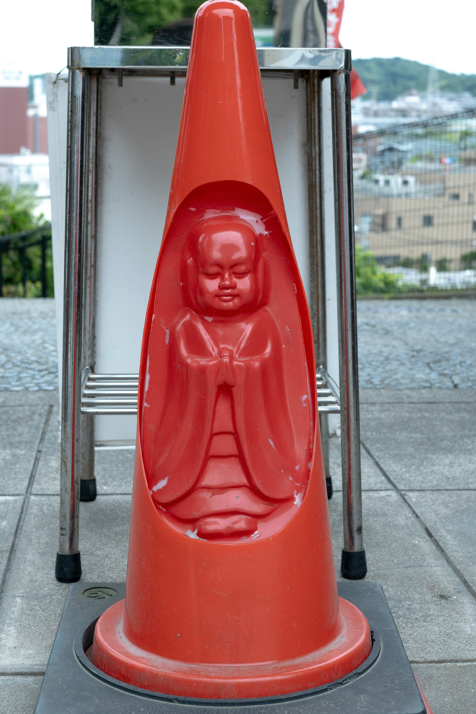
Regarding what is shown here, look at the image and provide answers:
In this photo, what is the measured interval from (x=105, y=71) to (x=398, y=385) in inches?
129

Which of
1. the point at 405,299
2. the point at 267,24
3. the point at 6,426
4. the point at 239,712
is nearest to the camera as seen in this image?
the point at 239,712

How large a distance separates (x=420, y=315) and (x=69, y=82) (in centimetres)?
657

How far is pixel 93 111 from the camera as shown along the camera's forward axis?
2823mm

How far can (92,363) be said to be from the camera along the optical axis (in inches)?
125

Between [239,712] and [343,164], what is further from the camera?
[343,164]

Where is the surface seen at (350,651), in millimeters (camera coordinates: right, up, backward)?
(281, -734, -1883)

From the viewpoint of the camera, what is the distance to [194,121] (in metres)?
1.88

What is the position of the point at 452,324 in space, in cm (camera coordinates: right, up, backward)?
(219, 33, -769)

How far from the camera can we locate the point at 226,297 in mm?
1870

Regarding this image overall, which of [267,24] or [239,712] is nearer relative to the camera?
[239,712]

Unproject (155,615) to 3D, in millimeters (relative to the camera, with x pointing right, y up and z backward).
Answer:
(-203, -641, -1872)

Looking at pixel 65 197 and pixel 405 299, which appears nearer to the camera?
pixel 65 197

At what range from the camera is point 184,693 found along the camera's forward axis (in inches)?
69.7

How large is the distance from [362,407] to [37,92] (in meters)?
36.2

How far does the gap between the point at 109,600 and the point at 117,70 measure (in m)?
1.90

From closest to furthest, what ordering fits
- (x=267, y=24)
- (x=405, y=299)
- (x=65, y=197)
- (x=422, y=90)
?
1. (x=267, y=24)
2. (x=65, y=197)
3. (x=405, y=299)
4. (x=422, y=90)

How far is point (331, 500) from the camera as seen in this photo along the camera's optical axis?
3.35m

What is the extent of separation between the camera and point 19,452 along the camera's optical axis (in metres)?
3.91

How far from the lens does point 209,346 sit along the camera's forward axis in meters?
1.92

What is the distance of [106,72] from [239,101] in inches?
48.6

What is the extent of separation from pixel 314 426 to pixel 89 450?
1523mm

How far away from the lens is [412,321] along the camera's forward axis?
7.92 m
